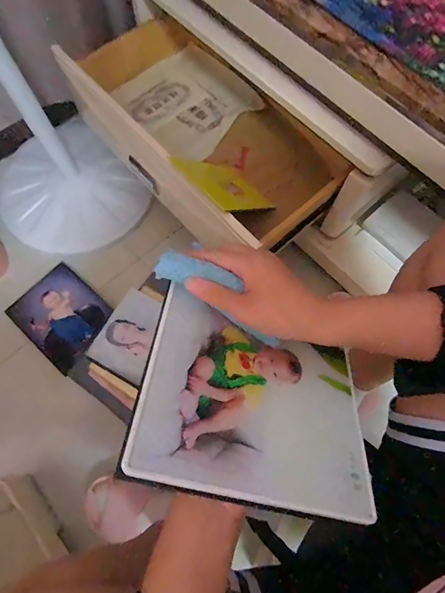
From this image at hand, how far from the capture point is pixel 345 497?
0.267m

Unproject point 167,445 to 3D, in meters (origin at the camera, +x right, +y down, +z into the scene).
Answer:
(-0.038, 0.104, 0.240)

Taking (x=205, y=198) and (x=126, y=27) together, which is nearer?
(x=205, y=198)

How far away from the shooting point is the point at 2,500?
20.43 inches

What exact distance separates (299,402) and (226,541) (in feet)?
0.399

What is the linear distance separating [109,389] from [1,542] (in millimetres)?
237

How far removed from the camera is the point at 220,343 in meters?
0.313

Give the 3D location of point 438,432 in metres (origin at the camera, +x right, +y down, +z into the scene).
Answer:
(0.217, 0.137, 0.345)

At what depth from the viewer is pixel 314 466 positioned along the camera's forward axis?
0.275m

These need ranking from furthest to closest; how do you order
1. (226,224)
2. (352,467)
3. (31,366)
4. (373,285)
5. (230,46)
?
(31,366) > (373,285) > (230,46) > (226,224) > (352,467)

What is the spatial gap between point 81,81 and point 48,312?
0.441 m

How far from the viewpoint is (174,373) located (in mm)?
279

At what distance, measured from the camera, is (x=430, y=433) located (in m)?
0.351

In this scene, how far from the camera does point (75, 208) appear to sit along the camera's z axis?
0.806 meters

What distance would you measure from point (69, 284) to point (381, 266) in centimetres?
64.6

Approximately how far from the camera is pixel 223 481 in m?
0.238

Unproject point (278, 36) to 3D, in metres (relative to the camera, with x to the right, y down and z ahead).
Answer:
(0.077, -0.358, 0.474)

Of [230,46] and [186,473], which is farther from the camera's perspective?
[230,46]

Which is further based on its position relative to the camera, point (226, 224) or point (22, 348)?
point (22, 348)

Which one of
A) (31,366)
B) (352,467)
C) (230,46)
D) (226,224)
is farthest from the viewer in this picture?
(31,366)

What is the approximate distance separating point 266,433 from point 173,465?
0.266ft

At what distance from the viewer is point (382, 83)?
0.411m

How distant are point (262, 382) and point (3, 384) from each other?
713mm
